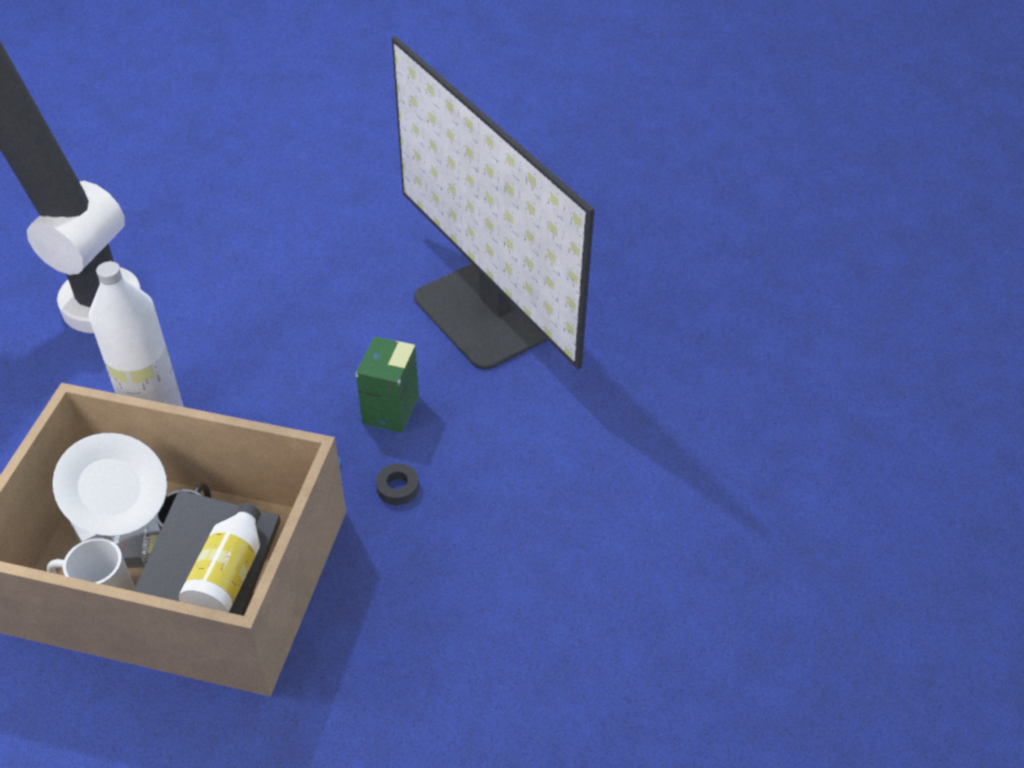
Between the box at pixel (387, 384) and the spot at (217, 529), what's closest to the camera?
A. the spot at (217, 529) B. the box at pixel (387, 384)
A
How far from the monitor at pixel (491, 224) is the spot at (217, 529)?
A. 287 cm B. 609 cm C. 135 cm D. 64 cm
D
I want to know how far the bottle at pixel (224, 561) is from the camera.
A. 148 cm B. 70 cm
A
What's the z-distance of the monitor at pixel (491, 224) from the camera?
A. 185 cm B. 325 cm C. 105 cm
A
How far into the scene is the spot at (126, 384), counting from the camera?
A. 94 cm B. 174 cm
B
